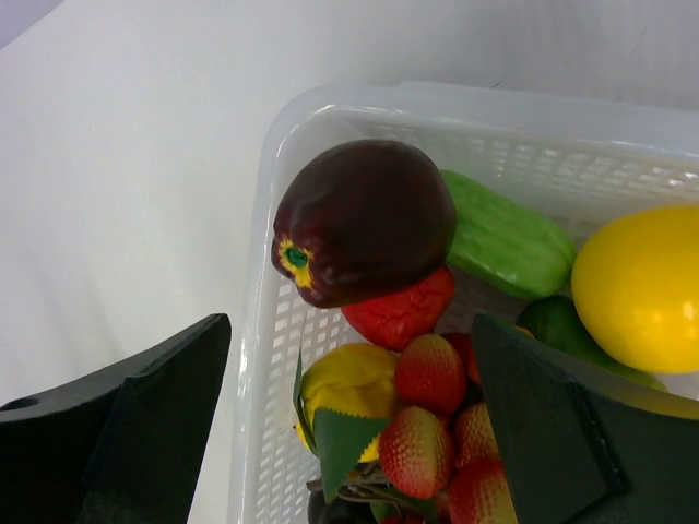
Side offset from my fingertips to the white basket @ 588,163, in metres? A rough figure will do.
About 0.10 m to the right, I think.
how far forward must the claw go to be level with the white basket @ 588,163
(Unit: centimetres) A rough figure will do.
Still 7 cm.
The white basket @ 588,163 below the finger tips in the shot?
No.
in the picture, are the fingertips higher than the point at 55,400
Yes.
